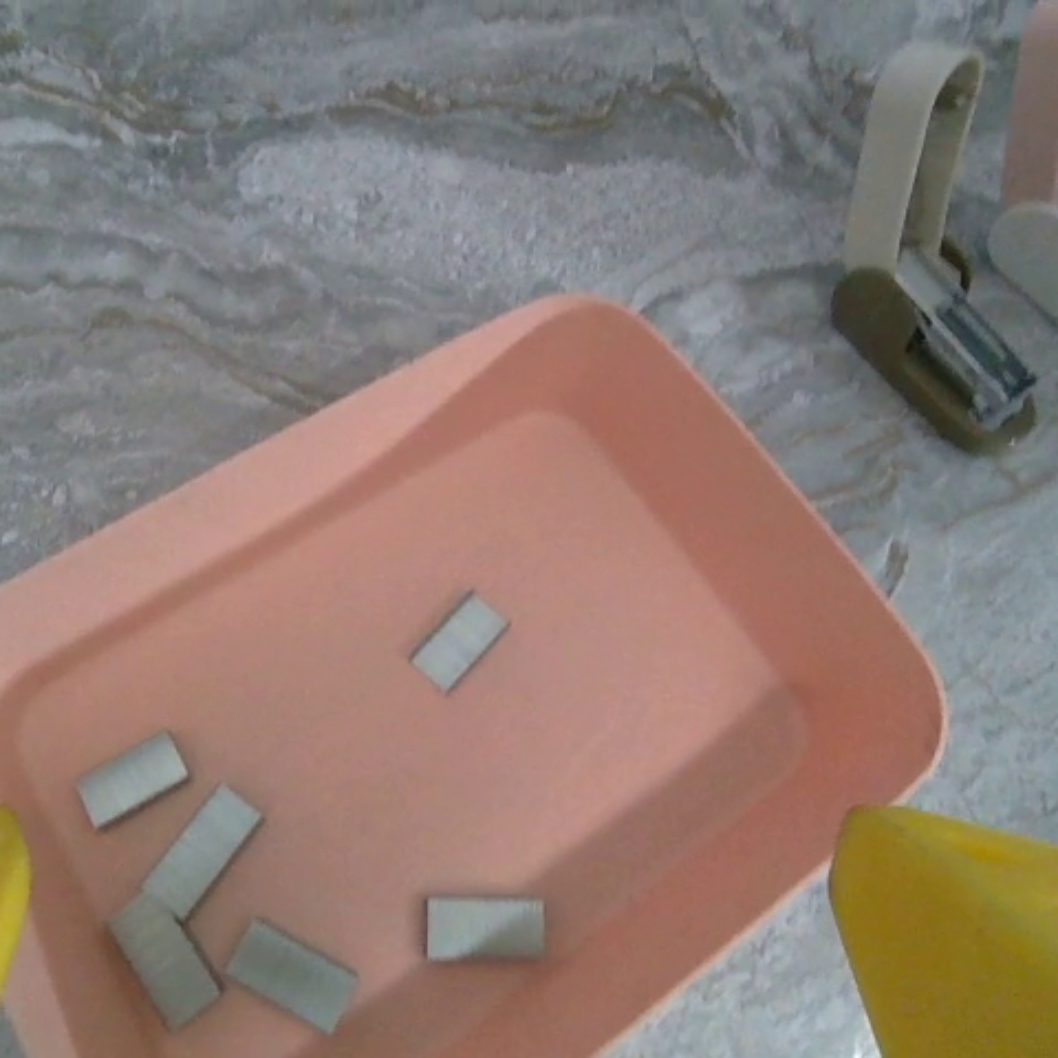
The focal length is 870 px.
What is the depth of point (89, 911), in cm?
18.4
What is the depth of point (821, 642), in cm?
20.1
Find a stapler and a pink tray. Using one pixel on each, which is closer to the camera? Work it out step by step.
Stapler: pixel (902, 307), depth: about 23.9 cm
Pink tray: pixel (702, 684), depth: about 21.5 cm
Comparison: 21.5 < 23.9
Closer to the camera: pink tray
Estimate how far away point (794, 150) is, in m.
0.286
